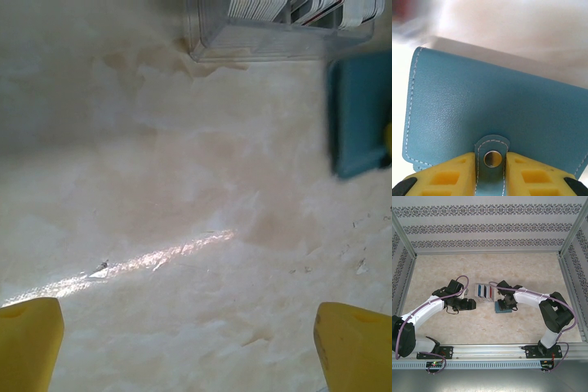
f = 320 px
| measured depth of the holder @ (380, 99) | 0.218 m |
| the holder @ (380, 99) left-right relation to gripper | right |
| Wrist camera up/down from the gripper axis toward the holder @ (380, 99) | up |
